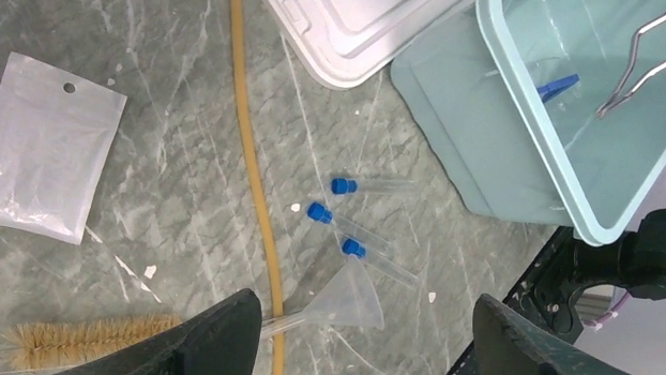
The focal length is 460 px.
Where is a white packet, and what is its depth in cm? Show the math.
Pixel: (27, 192)
Edge pixels: (16, 227), (72, 74)
Apparent span = √((72 - 16)² + (227 - 74)²) = 163 px
Real span ≈ 9.4 cm
Distance = focal length × real span / apparent span = 460 × 9.4 / 163 = 26.5 cm
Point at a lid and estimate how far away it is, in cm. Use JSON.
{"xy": [352, 24], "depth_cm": 36.3}
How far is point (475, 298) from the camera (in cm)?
47.3
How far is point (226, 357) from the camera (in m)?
0.115
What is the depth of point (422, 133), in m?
0.427
